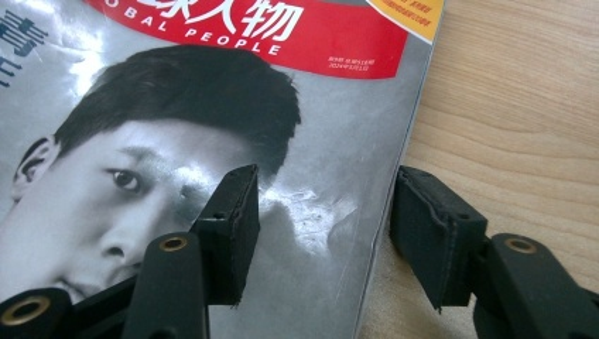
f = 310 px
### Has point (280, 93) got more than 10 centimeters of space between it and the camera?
Yep.

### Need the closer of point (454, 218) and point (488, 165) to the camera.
point (454, 218)

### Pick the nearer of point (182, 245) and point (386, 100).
point (182, 245)

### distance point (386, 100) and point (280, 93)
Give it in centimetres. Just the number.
4.1

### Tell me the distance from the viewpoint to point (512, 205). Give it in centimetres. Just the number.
10.8

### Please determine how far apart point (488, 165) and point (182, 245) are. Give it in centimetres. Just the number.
11.0

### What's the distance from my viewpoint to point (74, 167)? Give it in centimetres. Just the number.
11.8

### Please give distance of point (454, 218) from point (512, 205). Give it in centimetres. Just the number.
6.1

